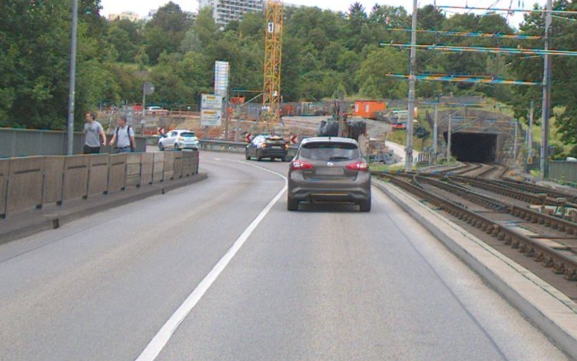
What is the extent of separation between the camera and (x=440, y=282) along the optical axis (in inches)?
479

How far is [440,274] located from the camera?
1275cm

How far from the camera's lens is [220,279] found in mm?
11978

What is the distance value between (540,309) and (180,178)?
90.5 ft

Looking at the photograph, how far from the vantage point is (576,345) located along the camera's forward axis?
820cm

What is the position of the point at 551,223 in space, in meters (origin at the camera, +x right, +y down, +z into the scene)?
(5.12, 0.80, 21.97)

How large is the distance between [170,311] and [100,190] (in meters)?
13.9

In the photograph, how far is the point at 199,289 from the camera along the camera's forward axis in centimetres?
1125

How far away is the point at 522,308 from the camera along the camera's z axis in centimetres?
1026

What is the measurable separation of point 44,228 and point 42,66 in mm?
15318

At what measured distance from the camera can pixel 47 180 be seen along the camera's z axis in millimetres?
18933

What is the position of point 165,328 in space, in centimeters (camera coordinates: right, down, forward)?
(-94, 108, 893)

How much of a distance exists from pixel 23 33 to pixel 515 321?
990 inches

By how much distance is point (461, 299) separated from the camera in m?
10.8

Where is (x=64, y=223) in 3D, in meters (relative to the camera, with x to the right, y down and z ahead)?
(-3.59, 0.65, 18.63)

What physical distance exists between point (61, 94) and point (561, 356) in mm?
25966

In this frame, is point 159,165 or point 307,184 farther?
point 159,165

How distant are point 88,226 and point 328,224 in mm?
4174

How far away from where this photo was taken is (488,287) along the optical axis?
1184 centimetres
